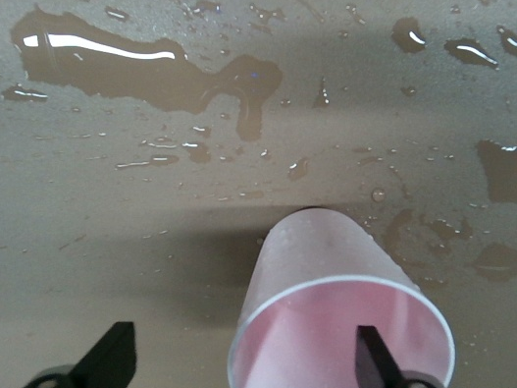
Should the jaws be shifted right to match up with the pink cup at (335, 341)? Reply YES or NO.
YES
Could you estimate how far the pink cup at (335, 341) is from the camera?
0.186 metres
